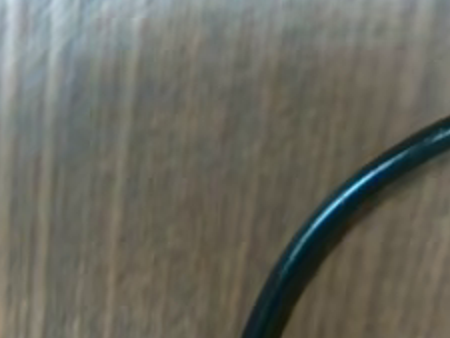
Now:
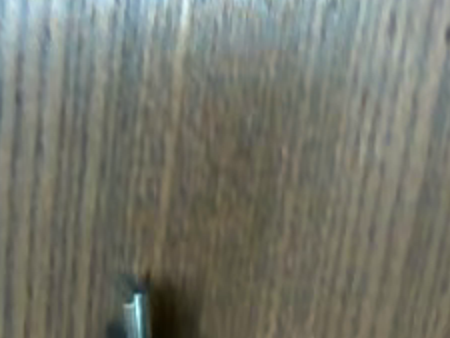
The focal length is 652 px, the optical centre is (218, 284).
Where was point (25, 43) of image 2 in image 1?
out of view
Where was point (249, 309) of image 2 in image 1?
[218, 217]
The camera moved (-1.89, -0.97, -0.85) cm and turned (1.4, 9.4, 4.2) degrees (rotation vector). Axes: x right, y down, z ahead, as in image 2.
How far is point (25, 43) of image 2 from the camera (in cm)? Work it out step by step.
In image 1: out of view, so can't triangulate
Depth ≈ 8.0 cm
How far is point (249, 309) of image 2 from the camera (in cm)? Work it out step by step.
In image 1: (218, 217)
Lens distortion: small
Without the rotation = (218, 217) rotated by (-1.4, -9.4, -4.2) degrees = (106, 236)
Shift in x = 106 - 249 = -143 px
Pixels from centre = 106 - 218 = -112 px
Depth = (focal length * move right - pixels from centre * move ahead) / shift = (652 * (-1.89) - (-112) * (-0.85)) / (-143) = (-1232.28 - 95.2) / (-143) = -1327.48 / (-143) = 9.3 cm
